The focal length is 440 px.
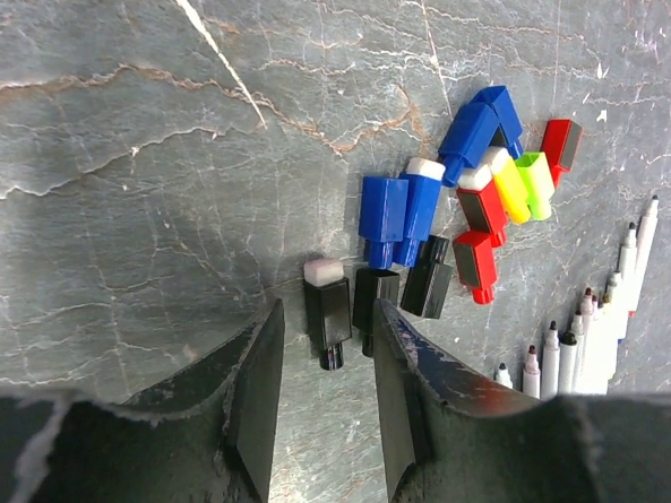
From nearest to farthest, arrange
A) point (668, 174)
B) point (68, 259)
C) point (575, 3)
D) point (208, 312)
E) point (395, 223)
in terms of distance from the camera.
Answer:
point (68, 259) → point (208, 312) → point (395, 223) → point (575, 3) → point (668, 174)

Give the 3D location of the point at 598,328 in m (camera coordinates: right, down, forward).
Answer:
(0.168, 0.049, 0.280)

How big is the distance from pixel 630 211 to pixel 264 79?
274 millimetres

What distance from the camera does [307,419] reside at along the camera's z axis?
0.556 feet

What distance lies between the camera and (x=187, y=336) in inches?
5.32

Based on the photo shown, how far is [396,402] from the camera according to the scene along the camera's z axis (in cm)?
9.0

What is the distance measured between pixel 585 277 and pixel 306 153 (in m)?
0.217

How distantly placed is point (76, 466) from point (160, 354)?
0.336ft

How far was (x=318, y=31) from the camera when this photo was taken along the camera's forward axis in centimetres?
13.9

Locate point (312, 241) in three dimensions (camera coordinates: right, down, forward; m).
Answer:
(-0.008, -0.004, 0.154)

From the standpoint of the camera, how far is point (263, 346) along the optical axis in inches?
4.06

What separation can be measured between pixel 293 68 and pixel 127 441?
0.121 metres

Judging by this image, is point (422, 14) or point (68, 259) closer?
point (68, 259)

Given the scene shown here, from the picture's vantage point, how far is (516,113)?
0.602ft

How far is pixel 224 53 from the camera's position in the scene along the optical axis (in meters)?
0.124

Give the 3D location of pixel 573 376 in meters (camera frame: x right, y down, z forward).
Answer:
(0.150, 0.079, 0.277)

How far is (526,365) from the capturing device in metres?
0.250

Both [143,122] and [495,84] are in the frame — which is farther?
[495,84]

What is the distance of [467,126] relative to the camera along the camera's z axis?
173mm

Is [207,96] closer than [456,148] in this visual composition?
Yes

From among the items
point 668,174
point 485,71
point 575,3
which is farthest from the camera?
point 668,174

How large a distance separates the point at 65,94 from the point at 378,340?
0.101m

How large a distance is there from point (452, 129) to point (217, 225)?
0.103 meters
